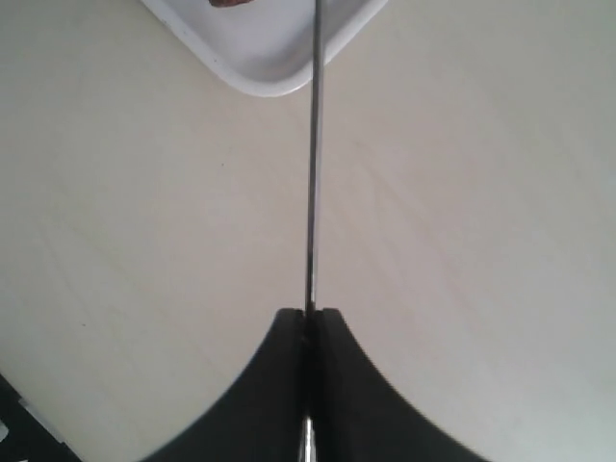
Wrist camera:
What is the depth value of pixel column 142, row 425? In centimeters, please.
23.6 cm, roughly.
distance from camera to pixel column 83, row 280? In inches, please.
The camera is 8.9 in from pixel column 83, row 280.
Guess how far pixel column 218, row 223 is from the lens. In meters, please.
About 0.231 m from the camera.
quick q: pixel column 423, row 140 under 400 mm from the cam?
yes
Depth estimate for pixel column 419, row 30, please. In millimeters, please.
Estimated at 233 mm.
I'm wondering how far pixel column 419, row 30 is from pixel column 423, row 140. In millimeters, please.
That's roughly 53 mm.
